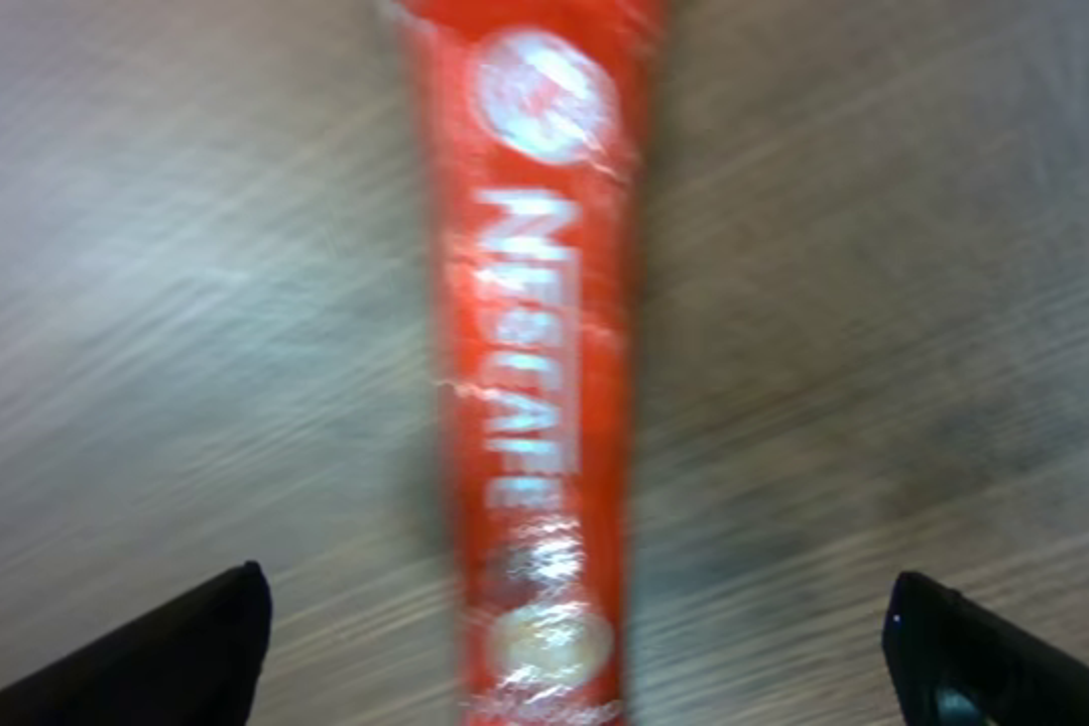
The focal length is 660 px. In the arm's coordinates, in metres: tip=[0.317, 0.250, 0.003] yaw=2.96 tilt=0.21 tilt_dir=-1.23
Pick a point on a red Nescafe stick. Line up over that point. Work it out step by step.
Red Nescafe stick: at (531, 63)
Spot straight below the gripper: (587, 542)
Gap right in the image ≈ -0.009 m
Gap up in the image ≈ 0.075 m
Image right, in the arm's axes = (cos(yaw), sin(yaw)) = (cos(2.96), sin(2.96)) = (-0.984, 0.181)
Image up, in the arm's axes = (-sin(yaw), cos(yaw)) = (-0.181, -0.984)
Move = gap right × image right + gap up × image up = -0.009 × (-0.984, 0.181) + 0.075 × (-0.181, -0.984) = (-0.005, -0.075) m
New position = tip + move = (0.317, 0.250) + (-0.005, -0.075) = (0.312, 0.175) m
Length of the move = √((-0.005)² + (-0.075)²) = 0.075 m
Already lined up (within 0.02 m)? 0.075 ≥ 0.02, so no
